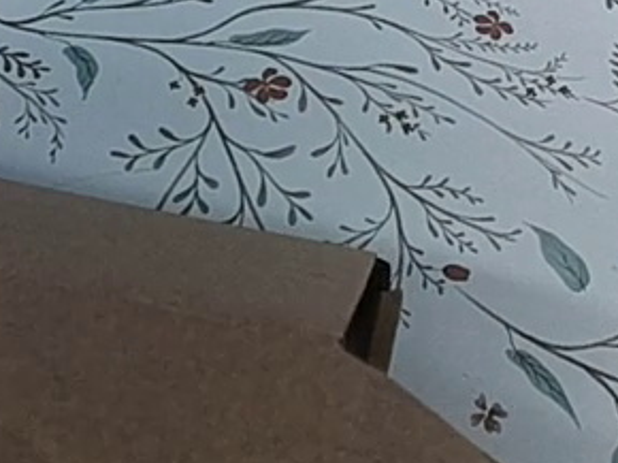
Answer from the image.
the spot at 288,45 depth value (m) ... 0.260
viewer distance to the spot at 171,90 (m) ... 0.254
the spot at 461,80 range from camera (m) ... 0.252
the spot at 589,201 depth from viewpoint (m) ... 0.231
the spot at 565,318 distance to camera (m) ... 0.215
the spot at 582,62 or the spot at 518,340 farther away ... spot at 582,62
